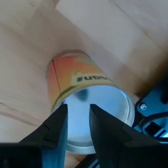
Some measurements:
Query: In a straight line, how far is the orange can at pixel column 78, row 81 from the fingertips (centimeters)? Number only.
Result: 2
